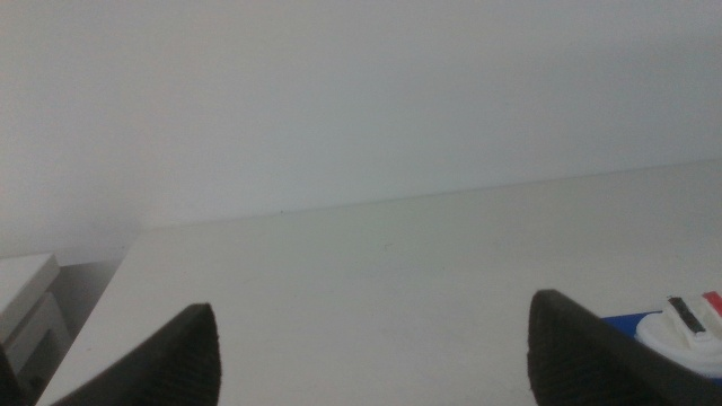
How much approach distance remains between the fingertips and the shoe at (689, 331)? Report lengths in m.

roughly 0.208 meters

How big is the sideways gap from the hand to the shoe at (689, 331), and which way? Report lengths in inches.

right by 9.1 inches

